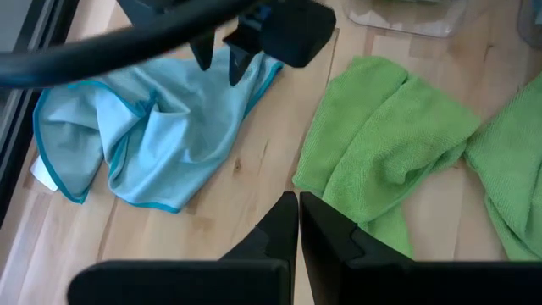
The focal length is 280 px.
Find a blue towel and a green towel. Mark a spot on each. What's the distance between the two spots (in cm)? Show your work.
Blue towel: pixel (151, 117), depth ~ 30.4 cm
Green towel: pixel (390, 131), depth ~ 27.6 cm
Offset in the image plane ~ 25.5 cm
Depth offset = 30.4 - 27.6 = 2.8 cm
Distance = sqrt(offset in the image plane**2 + depth offset**2) = sqrt(25.5**2 + 2.8**2) = 25.7 cm
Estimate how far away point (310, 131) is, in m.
0.305
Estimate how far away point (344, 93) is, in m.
0.303
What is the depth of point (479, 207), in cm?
30.3
